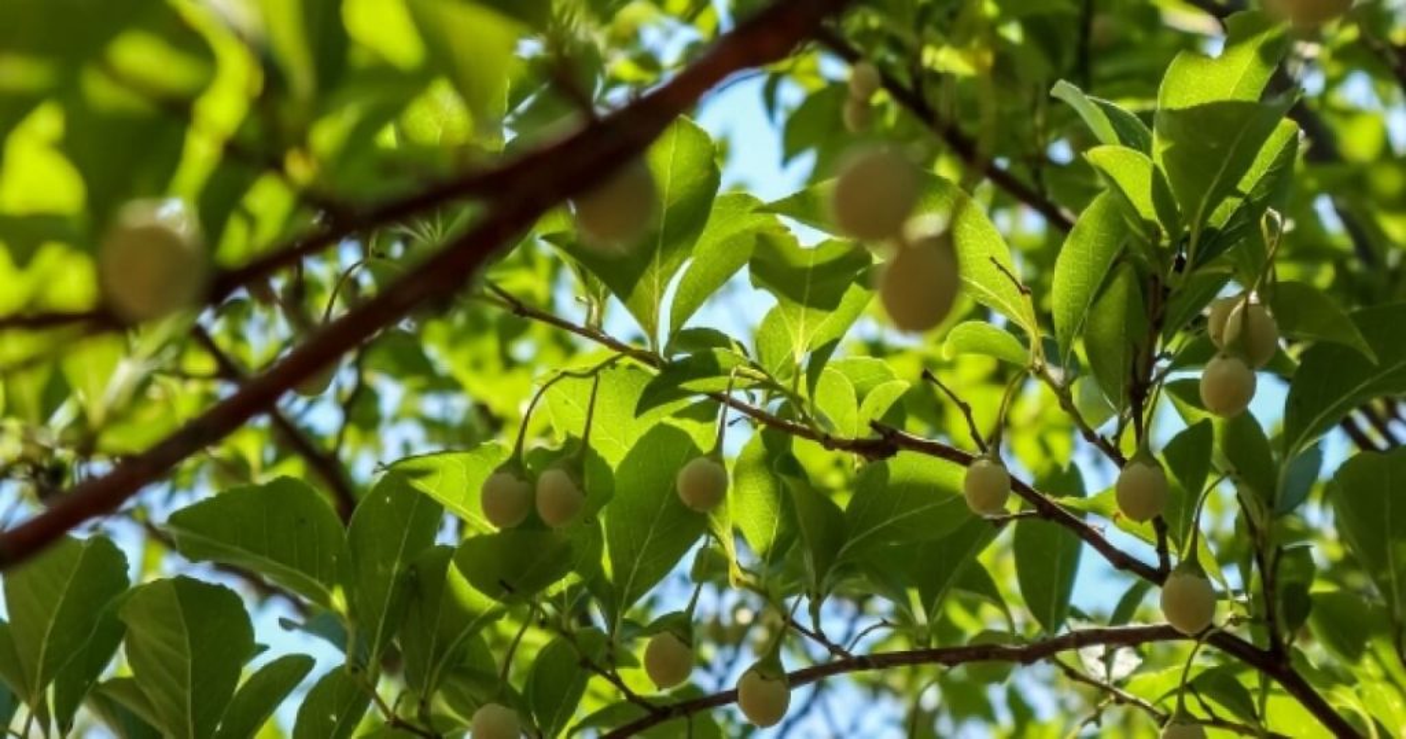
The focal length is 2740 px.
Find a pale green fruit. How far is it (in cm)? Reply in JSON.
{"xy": [153, 263], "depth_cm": 30.2}
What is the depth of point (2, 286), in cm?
36.2
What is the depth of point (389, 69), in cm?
32.8
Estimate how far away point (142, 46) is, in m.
0.313
